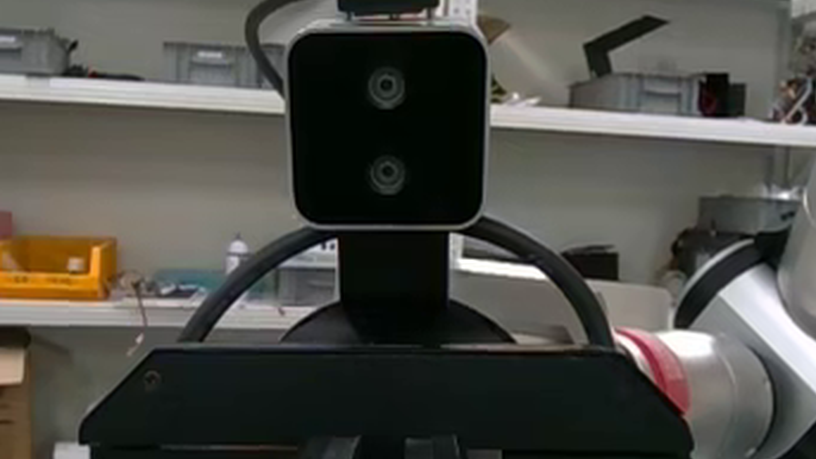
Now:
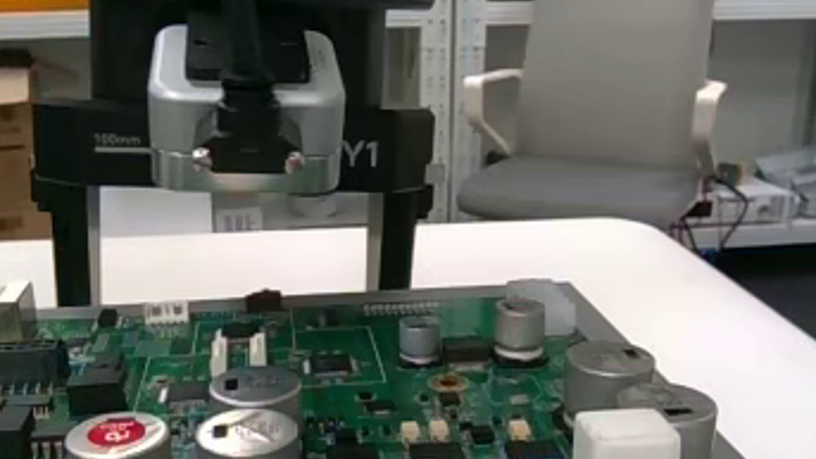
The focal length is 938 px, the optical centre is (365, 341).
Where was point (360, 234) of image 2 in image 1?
out of view
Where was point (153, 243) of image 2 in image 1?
out of view
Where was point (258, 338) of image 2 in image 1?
out of view
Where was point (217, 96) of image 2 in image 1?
out of view
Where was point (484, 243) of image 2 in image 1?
out of view
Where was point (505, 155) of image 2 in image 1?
out of view
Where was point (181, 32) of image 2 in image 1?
out of view
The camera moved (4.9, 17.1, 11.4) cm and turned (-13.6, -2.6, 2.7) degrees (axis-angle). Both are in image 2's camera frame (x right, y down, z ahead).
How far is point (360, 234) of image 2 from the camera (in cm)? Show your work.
In image 1: out of view, so can't triangulate
Estimated depth ≈ 85.4 cm
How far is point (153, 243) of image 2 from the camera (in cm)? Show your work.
In image 1: out of view, so can't triangulate
Estimated depth ≈ 83.7 cm
